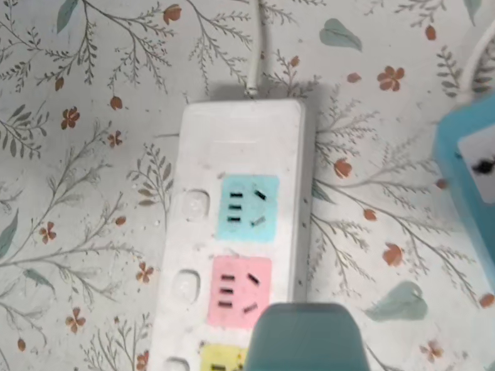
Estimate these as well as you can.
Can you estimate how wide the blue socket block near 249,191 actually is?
3.3 centimetres

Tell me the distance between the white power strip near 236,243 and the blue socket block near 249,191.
2.7 centimetres

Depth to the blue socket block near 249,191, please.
23.5 centimetres

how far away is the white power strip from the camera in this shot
22.9 centimetres

